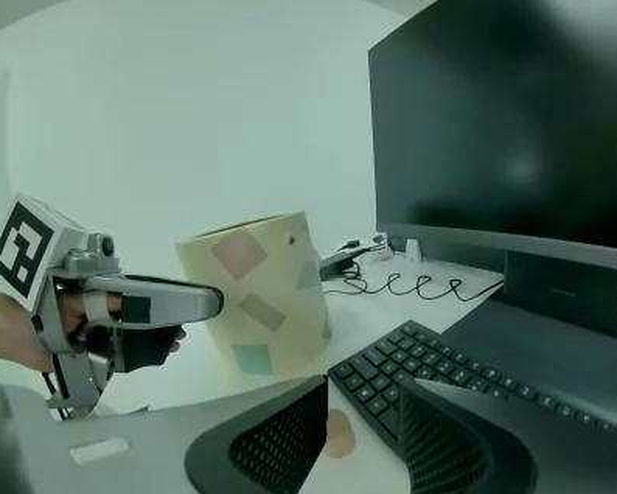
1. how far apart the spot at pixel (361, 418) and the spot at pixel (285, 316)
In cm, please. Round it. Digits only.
14
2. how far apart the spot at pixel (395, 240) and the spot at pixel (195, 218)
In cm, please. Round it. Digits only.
56
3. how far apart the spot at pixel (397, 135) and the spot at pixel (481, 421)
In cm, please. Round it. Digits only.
34
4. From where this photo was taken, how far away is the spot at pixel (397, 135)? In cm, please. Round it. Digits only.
30
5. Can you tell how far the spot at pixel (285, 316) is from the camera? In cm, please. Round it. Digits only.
27
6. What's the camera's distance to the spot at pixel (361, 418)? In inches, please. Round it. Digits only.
7
